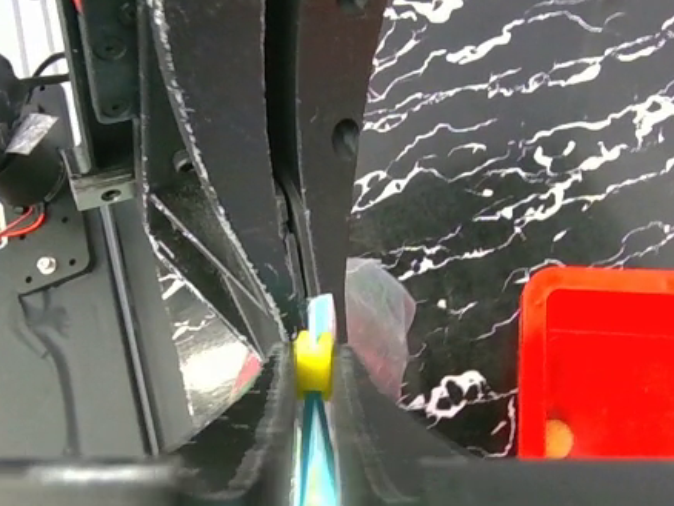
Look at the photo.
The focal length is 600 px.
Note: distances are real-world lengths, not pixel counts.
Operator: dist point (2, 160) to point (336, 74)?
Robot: Around 379 mm.
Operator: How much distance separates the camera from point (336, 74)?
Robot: Around 134 mm.
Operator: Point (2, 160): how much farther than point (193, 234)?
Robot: Around 256 mm.
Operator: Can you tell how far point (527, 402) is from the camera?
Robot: Around 318 mm.
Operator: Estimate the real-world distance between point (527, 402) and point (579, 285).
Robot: Around 71 mm.
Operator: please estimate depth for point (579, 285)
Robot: Around 333 mm.
